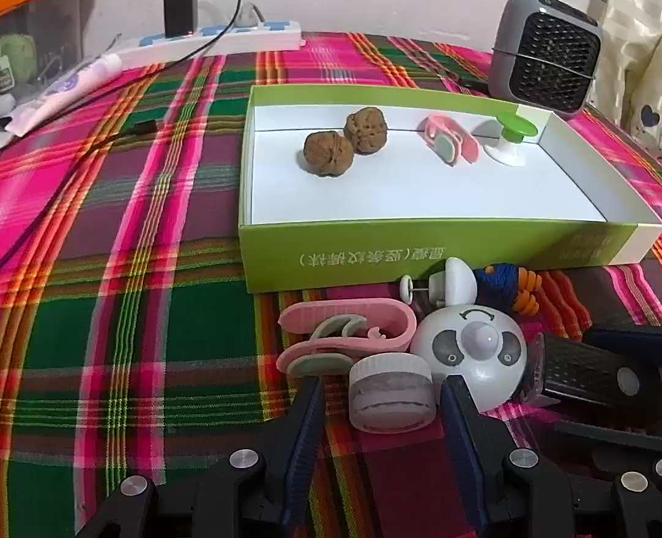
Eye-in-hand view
[INFO] the spot at pixel (x=385, y=60) camera range: 15.5 in
[INFO] the spot at pixel (x=379, y=442) distance from lens: 4.5 in
[INFO] closest to lens, the spot at pixel (x=394, y=407) or the spot at pixel (x=236, y=87): the spot at pixel (x=394, y=407)
[INFO] range to the spot at pixel (x=536, y=305): 5.8 in
[INFO] distance the spot at pixel (x=385, y=60) to the spot at pixel (x=243, y=29): 7.0 in
[INFO] measured distance the spot at pixel (x=379, y=442) to the spot at pixel (x=536, y=305): 3.6 in
[INFO] true distance the spot at pixel (x=394, y=407) to the spot at pixel (x=558, y=352): 2.6 in
